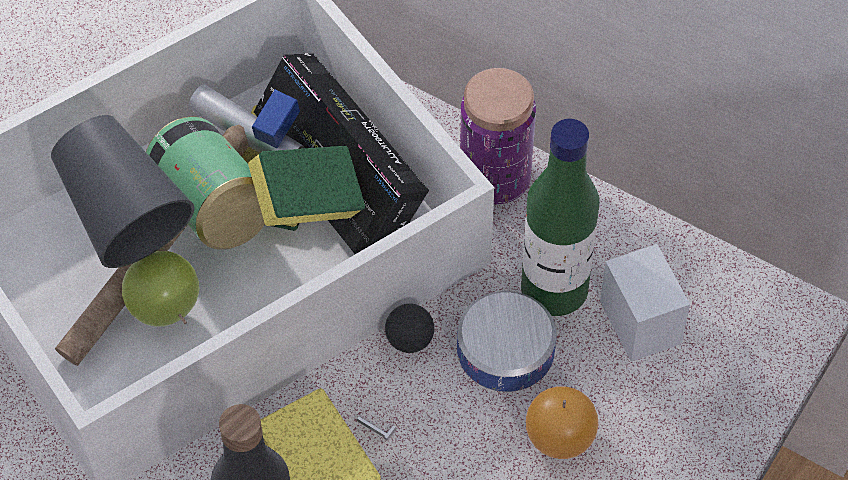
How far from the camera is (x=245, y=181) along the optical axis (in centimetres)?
164.7

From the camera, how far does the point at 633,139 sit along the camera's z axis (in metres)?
2.223

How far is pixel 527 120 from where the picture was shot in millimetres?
1682

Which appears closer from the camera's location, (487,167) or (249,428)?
(249,428)

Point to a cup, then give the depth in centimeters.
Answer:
(119, 192), 157.5 centimeters

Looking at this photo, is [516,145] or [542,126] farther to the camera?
[542,126]

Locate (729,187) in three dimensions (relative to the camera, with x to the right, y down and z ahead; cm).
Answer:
(34.5, -5.9, 218.8)

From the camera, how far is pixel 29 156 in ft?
5.615

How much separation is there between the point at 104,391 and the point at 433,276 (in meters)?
0.300

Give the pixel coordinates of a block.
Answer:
(644, 302)

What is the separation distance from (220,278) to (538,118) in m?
0.682

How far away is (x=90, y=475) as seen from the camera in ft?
5.252

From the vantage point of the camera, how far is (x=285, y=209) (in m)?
1.628

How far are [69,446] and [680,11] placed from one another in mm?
793

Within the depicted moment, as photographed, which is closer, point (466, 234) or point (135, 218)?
point (135, 218)

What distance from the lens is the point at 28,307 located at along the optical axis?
67.20 inches

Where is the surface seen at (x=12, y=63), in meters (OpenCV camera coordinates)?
(-0.395, -0.170, 1.859)

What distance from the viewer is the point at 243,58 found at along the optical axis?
1797 millimetres

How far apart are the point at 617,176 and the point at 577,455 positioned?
2.435 ft
